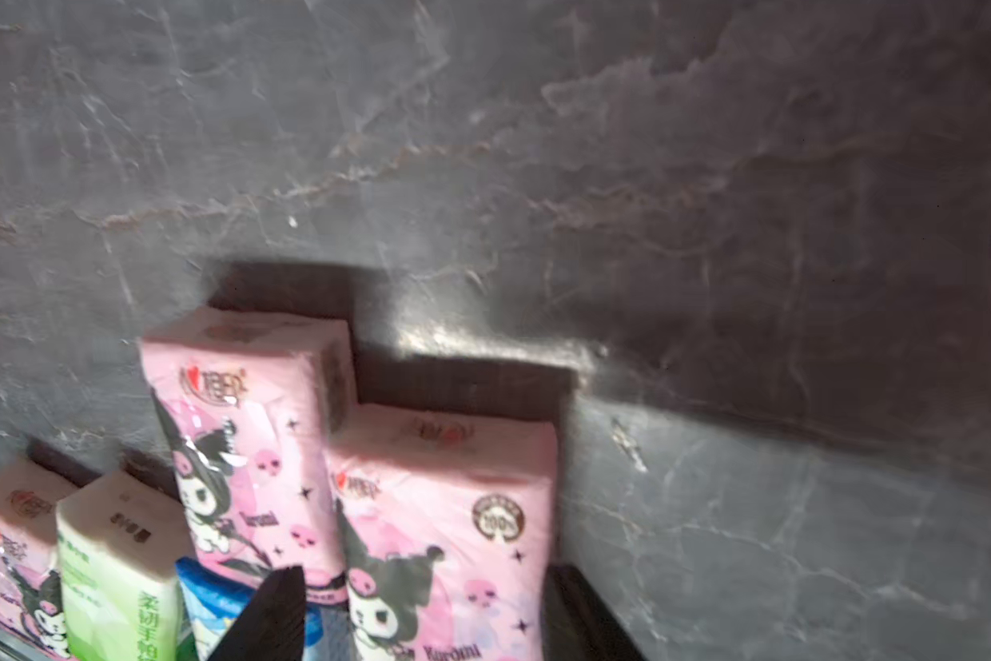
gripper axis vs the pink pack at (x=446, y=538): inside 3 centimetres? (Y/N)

Y

